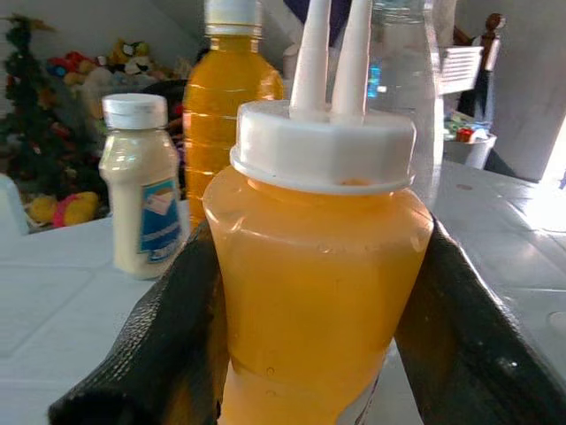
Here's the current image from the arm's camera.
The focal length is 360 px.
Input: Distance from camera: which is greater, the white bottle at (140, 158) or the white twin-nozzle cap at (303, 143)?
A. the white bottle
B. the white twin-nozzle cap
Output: A
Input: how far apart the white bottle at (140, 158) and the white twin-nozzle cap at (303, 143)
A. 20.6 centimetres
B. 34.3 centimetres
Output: A
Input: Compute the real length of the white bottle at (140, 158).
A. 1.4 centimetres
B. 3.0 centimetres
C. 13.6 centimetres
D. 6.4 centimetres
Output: C
